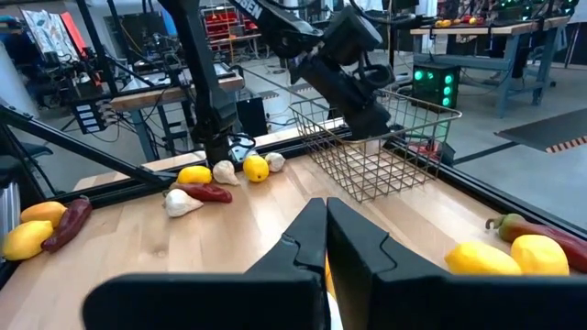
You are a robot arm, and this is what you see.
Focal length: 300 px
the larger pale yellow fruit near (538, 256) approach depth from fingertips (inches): 6.3
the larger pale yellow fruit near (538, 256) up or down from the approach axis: down
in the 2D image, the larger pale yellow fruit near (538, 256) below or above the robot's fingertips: below
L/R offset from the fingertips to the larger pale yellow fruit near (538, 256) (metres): 0.247 to the right
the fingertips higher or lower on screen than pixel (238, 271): higher
